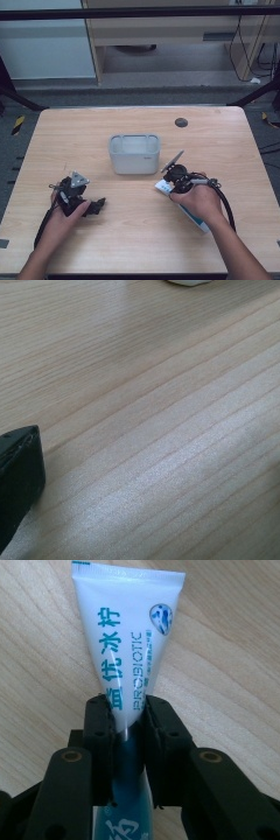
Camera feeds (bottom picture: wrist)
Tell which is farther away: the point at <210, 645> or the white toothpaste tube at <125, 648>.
point at <210, 645>
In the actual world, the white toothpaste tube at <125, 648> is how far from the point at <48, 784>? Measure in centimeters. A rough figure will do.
5
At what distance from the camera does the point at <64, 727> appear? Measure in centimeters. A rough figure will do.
12
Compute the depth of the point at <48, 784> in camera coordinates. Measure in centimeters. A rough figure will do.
6
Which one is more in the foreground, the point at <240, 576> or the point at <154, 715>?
point at <154, 715>
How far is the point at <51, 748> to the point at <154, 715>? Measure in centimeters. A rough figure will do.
6
